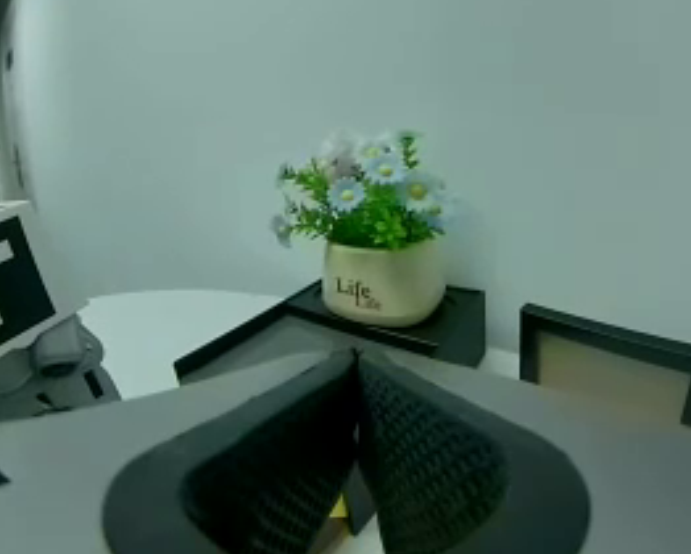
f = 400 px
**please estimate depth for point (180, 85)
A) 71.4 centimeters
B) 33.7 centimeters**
A

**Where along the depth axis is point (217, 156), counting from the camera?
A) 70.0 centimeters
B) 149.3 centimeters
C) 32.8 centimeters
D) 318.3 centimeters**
A

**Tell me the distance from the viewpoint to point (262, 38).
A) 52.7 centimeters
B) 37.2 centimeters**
A

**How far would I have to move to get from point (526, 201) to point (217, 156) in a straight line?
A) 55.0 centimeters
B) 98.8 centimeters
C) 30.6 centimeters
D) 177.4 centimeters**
A

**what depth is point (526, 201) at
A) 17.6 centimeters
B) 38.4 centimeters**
B

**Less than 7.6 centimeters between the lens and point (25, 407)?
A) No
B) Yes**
A

